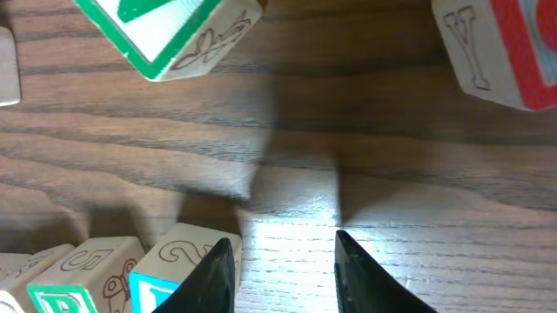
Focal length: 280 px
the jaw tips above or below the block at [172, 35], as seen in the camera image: Below.
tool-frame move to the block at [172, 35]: Left: 1 in, up: 3 in and back: 0 in.
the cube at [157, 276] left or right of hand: Left.
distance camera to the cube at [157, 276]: 4 in.
